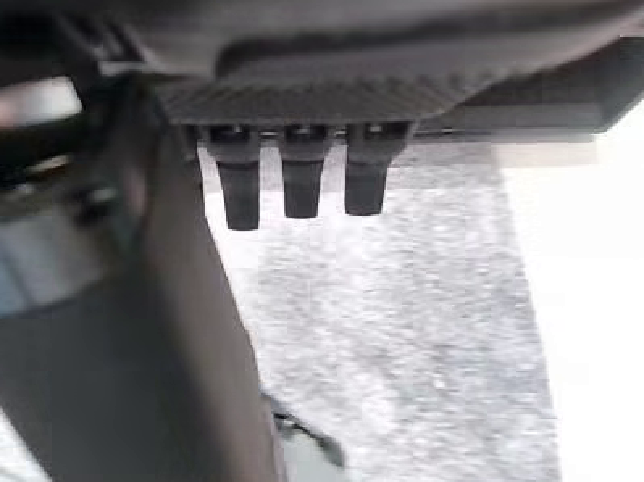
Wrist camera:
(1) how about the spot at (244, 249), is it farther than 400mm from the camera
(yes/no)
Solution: yes
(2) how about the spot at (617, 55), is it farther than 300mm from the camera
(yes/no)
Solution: yes
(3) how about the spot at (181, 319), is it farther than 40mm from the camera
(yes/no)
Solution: yes
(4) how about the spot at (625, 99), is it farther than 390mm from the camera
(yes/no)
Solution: yes
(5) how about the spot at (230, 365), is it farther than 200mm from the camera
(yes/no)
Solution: no
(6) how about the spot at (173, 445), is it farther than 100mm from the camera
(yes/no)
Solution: no
